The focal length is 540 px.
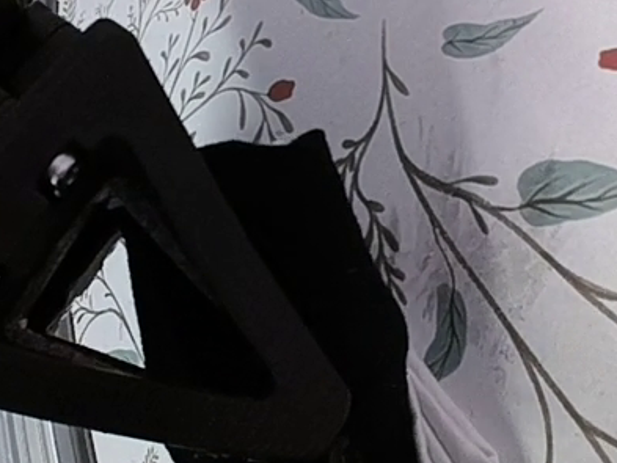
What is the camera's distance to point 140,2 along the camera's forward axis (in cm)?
24.6

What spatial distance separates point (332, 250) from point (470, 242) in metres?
0.034

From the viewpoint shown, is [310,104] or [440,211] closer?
[440,211]

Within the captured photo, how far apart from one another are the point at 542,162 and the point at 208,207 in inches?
2.82

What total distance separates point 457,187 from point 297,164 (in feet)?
0.160

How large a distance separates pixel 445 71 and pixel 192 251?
0.082m

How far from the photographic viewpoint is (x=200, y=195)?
0.080 m

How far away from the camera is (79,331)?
0.752ft

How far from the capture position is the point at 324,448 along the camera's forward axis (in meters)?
0.088

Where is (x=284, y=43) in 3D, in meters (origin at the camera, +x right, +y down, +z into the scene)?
(-0.008, -0.061, 0.167)

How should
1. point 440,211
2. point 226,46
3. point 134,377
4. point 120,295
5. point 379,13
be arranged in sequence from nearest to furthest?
point 134,377 → point 440,211 → point 379,13 → point 226,46 → point 120,295

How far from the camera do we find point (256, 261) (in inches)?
3.32

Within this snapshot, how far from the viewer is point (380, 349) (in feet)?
0.389

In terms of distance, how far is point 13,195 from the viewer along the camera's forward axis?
0.066 m

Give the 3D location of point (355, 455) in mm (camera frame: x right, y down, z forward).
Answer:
(8, 40, 90)

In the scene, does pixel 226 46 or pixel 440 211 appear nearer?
pixel 440 211

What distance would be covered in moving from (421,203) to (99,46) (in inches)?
3.23

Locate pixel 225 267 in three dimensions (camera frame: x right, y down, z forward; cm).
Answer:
(-1.3, 0.6, 8.2)

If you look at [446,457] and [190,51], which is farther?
[190,51]

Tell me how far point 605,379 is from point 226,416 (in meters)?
0.072

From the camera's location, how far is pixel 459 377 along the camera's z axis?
0.369ft

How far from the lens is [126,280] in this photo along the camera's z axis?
0.682ft

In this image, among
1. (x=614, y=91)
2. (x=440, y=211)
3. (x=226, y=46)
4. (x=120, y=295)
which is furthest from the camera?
(x=120, y=295)
